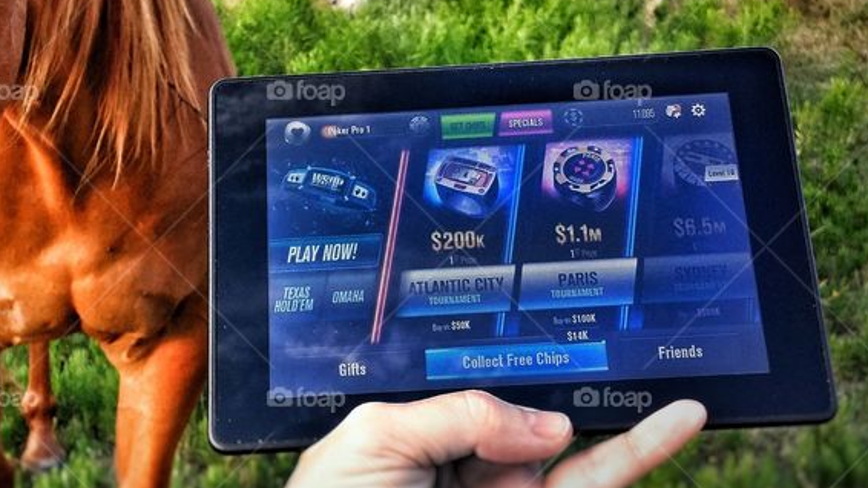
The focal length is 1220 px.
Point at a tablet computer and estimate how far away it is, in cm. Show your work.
Pixel: (512, 243)
Endpoints: (213, 252), (807, 238)
Size in pixels = √((807 - 213)² + (252 - 238)²) = 594 px
Actual size ≈ 18.9 cm
Depth = focal length · actual size / size in pixels = 1220 · 18.9 / 594 = 38.8 cm
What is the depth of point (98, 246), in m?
0.437
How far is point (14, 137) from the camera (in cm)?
44.1
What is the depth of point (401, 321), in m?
0.382
